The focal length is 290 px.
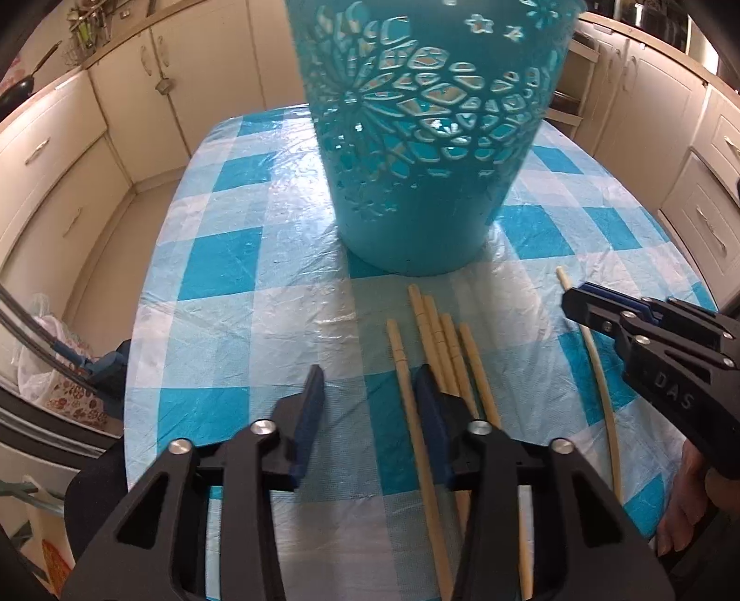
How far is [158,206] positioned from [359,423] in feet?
4.116

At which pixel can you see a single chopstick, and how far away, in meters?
[602,394], 0.113 meters

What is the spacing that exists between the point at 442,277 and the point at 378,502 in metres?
0.121

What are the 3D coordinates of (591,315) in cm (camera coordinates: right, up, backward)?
(11.6, -0.8, -11.8)

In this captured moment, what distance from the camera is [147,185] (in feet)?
3.122

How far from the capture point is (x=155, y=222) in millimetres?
847

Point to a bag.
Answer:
[39,370]

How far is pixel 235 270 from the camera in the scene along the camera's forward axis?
0.164 meters

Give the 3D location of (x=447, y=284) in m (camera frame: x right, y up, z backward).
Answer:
(0.044, 0.009, -0.157)

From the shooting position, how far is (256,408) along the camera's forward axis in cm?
11.9

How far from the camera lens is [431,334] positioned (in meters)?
0.137

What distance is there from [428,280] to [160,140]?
1258 mm

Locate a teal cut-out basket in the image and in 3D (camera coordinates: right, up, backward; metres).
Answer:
[416, 184], at (0.018, 0.045, -0.105)

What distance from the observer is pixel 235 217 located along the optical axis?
19.1cm

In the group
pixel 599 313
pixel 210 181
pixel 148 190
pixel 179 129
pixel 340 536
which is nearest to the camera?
pixel 340 536

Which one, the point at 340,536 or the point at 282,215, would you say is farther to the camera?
the point at 282,215

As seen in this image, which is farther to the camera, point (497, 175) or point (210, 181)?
point (210, 181)

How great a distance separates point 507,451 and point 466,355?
7.2 centimetres

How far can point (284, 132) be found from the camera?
265 millimetres

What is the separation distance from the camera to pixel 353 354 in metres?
0.136

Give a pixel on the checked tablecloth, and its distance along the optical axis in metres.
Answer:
[230, 259], 0.169 metres
